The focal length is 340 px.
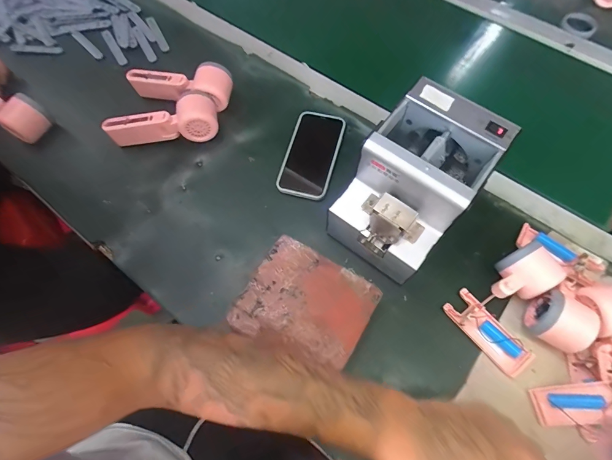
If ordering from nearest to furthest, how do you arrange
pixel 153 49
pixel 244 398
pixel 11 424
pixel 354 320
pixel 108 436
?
pixel 11 424, pixel 244 398, pixel 354 320, pixel 108 436, pixel 153 49

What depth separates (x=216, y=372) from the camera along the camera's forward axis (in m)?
0.292

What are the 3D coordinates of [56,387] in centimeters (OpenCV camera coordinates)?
(-18.0, 11.3, 24.7)

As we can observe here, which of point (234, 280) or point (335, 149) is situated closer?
point (234, 280)

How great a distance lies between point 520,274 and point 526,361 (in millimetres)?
100

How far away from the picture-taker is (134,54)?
22.82 inches

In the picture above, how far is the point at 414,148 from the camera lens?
0.450m

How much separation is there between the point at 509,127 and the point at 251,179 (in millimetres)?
327

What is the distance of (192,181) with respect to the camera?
1.663 feet

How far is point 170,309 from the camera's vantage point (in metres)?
0.447

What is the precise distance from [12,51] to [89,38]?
0.127 m

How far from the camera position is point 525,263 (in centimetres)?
40.6

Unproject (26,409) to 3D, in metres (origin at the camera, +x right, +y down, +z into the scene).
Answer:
(-0.189, 0.121, 0.231)

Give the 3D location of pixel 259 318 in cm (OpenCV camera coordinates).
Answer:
(-5.5, 10.3, 40.0)

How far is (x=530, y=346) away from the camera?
1.356ft

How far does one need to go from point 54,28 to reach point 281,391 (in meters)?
0.703

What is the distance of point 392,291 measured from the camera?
446 millimetres

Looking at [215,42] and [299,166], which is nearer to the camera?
[299,166]

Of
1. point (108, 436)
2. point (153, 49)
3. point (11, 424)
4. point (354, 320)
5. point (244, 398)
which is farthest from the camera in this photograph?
point (153, 49)

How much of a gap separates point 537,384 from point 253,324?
0.340 meters

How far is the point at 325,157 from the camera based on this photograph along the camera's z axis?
508 mm

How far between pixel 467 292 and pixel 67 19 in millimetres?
758

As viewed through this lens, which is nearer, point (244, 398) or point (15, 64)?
point (244, 398)
